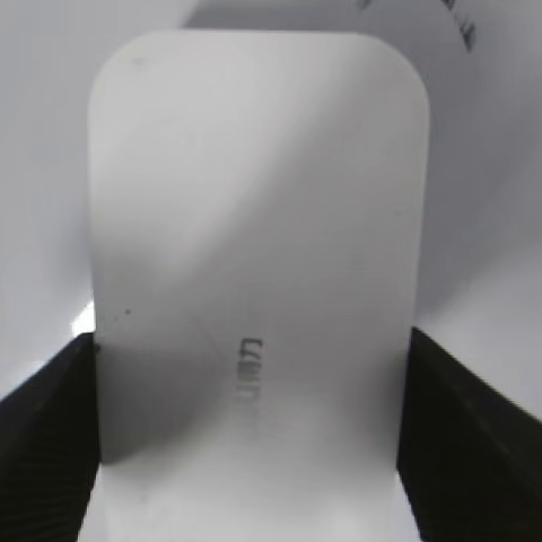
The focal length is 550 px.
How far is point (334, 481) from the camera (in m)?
0.11
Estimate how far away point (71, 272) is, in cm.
16.3
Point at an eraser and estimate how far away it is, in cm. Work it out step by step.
Position in the image: (256, 225)
Edge pixels: (93, 285), (414, 285)
Size in the image = 414 - 93 = 321 px
Real size ~ 5.8 cm
Depth = focal length * real size / size in the image = 550 * 5.8 / 321 = 9.9 cm
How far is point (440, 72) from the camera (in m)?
0.15
